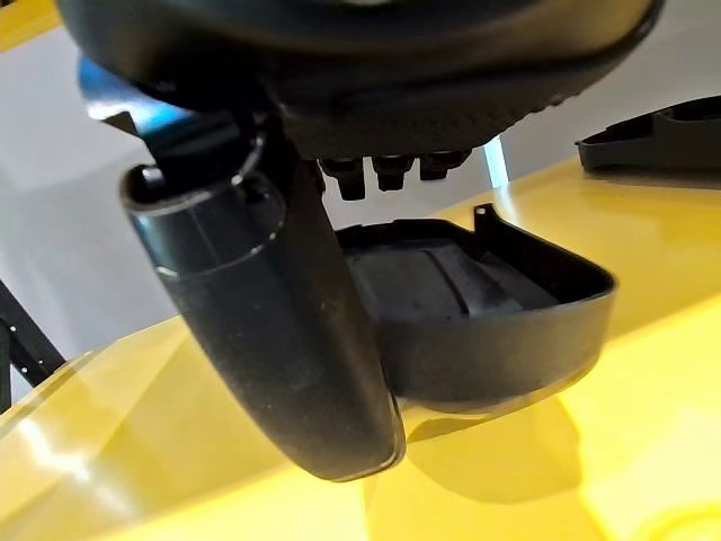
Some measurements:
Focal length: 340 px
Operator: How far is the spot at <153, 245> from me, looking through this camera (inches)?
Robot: 2.1
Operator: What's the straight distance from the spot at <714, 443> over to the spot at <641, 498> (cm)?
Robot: 2.7
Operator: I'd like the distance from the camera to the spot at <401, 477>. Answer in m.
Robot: 0.111
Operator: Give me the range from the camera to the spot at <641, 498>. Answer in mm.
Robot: 88
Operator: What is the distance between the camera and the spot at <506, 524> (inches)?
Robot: 3.7
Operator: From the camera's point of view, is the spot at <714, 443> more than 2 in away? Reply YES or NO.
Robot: YES
